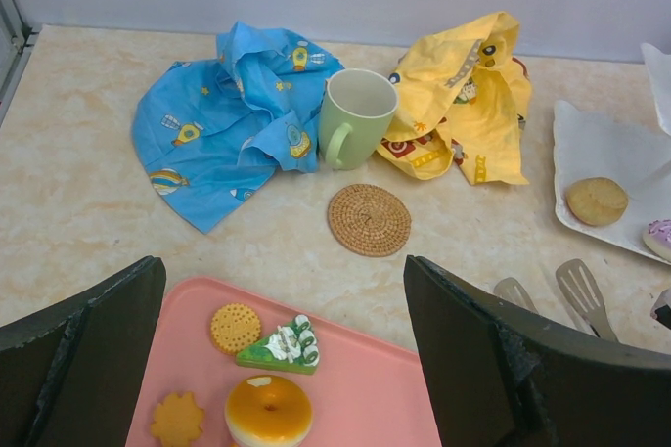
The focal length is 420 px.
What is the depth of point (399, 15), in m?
0.680
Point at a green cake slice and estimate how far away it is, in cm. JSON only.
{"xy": [286, 351], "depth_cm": 35.9}
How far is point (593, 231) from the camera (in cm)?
51.2
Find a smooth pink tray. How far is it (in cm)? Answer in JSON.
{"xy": [366, 390], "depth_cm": 38.5}
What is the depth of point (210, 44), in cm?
64.8
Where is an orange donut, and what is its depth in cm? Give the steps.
Pixel: (268, 412)
Opposite edges: (225, 410), (311, 410)
Apparent size = 311 - 225 = 86 px
Actual size ≈ 6.7 cm
Distance from the camera = focal length * actual size / apparent size = 420 * 6.7 / 86 = 32.7 cm
